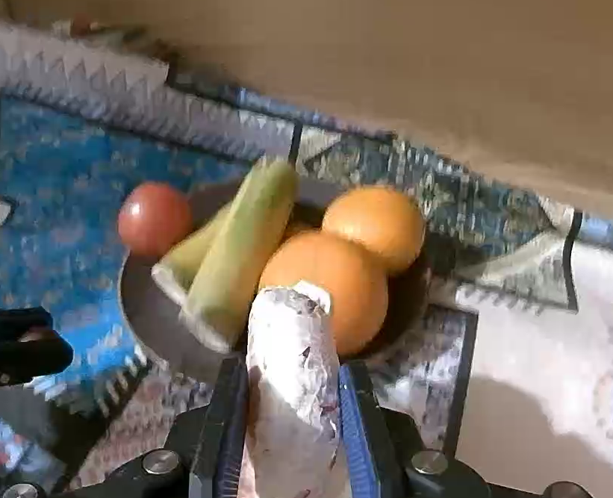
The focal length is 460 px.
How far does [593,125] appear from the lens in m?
0.29

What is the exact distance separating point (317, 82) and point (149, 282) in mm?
211

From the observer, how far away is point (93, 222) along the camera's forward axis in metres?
0.34

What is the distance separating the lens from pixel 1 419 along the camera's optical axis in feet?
0.68

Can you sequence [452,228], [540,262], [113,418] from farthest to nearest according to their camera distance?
1. [452,228]
2. [540,262]
3. [113,418]

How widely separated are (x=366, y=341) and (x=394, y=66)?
218mm

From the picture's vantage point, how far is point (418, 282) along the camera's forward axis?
10.65 inches

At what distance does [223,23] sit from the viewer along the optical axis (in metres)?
0.36

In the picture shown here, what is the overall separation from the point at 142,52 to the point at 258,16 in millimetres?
109

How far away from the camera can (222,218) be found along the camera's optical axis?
0.29m

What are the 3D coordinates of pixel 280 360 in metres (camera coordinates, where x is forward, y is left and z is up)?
(0.120, 0.007, -0.030)

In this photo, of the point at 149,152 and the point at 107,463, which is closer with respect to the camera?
the point at 107,463

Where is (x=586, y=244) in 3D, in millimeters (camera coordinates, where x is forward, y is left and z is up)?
(311, -217, 5)

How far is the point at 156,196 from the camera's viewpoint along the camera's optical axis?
10.78 inches

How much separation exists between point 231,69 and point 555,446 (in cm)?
38.0

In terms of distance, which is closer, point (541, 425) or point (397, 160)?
point (541, 425)

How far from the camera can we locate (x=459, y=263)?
318 millimetres

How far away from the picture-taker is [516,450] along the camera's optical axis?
20.1 cm

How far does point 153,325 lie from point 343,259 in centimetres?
11.6

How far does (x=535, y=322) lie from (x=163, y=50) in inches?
14.91

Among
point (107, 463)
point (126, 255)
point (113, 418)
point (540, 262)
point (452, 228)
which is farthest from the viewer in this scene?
point (452, 228)

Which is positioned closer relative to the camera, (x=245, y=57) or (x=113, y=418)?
(x=113, y=418)

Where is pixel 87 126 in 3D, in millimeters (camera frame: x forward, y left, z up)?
(330, 173, 99)
